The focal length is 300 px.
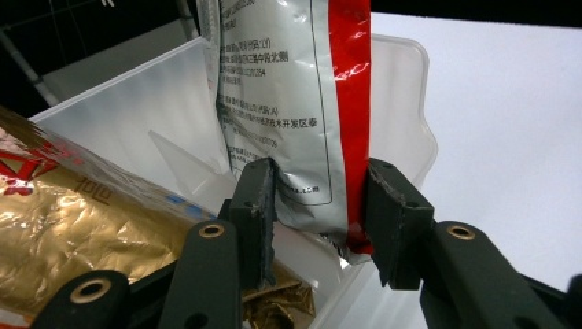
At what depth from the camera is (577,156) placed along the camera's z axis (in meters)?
0.197

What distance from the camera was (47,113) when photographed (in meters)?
0.135

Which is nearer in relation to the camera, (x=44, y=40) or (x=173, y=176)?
(x=173, y=176)

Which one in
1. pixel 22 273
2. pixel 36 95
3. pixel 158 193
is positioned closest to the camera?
pixel 22 273

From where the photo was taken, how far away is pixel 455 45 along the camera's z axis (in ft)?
1.070

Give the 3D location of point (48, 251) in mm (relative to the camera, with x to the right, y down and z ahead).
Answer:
(-53, 19, 64)

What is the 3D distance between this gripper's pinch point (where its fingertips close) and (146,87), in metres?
0.112

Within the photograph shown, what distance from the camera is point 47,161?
0.073 meters

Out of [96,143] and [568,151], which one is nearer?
[96,143]

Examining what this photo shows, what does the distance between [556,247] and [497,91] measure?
15.6 centimetres

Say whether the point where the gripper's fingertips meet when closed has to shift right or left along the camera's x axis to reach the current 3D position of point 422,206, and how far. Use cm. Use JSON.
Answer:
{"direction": "right", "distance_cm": 2.1}

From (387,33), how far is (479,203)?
26.8 cm

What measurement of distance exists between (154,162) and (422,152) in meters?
0.152

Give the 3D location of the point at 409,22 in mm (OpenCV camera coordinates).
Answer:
(155, -186, 387)

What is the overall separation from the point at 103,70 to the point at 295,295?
62.45 inches

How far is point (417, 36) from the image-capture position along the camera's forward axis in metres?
0.355

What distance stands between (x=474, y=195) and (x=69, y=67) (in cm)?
155.9

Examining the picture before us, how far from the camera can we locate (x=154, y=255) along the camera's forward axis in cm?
7.8

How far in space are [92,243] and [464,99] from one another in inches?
11.17

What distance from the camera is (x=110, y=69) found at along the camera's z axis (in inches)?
53.70

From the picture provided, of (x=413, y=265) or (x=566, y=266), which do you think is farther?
(x=566, y=266)

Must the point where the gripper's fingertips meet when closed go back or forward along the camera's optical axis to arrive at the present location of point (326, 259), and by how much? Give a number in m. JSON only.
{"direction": "forward", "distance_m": 0.053}

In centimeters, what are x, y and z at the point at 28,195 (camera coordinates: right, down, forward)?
(-5.8, 0.7, 6.5)

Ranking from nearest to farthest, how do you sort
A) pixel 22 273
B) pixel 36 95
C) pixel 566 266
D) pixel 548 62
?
pixel 22 273 → pixel 566 266 → pixel 548 62 → pixel 36 95

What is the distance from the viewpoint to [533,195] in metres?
0.180

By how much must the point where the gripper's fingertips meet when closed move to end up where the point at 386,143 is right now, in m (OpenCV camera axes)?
(0.046, -0.020, 0.062)

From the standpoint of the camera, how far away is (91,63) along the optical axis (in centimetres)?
130.1
